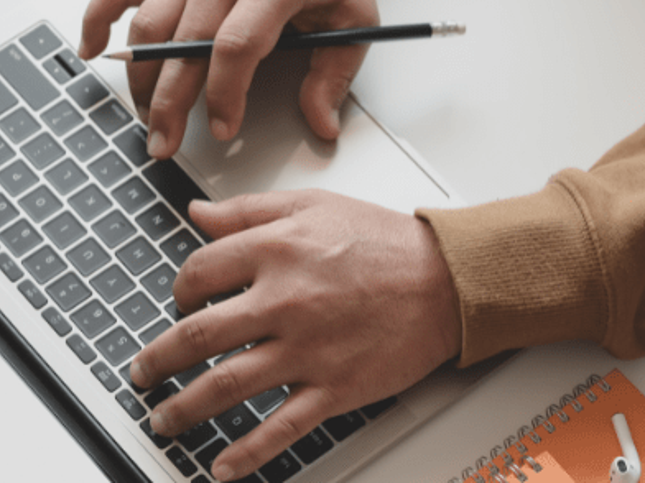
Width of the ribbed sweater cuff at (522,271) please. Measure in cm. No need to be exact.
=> 9 cm.
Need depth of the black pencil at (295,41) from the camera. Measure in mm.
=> 939 mm.
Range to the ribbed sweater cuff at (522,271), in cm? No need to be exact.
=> 85 cm.
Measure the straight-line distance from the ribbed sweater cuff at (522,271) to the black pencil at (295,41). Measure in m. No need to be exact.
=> 0.18 m.
